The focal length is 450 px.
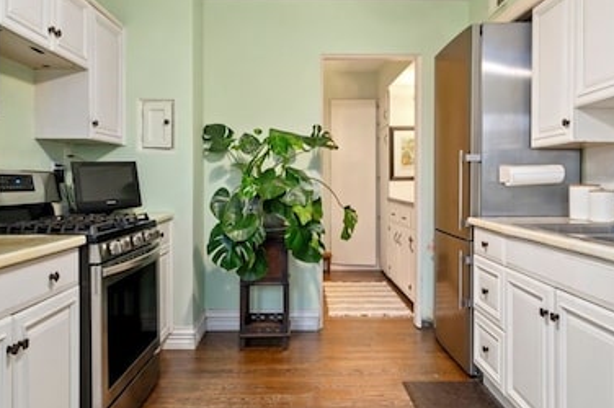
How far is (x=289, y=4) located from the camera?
3.45 metres

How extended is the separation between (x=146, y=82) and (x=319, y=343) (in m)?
2.20

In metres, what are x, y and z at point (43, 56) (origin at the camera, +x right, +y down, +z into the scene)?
(-1.38, -0.78, 2.33)

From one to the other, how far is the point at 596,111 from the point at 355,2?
2.02 meters

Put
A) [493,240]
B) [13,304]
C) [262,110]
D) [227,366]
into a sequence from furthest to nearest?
[262,110]
[227,366]
[493,240]
[13,304]

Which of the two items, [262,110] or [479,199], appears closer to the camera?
[479,199]

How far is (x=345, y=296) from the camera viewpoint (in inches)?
177

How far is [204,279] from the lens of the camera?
3.49 m

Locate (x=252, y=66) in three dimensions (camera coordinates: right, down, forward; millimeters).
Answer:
(-425, -1076, 3463)

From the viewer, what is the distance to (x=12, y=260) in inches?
54.1

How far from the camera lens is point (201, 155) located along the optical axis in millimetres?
3396

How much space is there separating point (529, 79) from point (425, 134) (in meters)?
1.10

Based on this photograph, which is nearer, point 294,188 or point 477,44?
point 477,44

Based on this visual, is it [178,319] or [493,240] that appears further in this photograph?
[178,319]

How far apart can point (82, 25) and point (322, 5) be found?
176 centimetres

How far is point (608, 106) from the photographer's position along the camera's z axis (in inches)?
81.7

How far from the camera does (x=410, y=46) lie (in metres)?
3.51

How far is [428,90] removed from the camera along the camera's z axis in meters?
3.52

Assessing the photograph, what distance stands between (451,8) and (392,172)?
6.71 feet

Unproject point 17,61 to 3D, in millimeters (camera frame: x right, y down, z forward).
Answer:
(-1598, -791, 2454)

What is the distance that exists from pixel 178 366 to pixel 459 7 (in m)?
3.30

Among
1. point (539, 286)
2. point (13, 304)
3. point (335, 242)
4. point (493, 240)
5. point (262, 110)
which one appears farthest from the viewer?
point (335, 242)

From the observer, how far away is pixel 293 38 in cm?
346
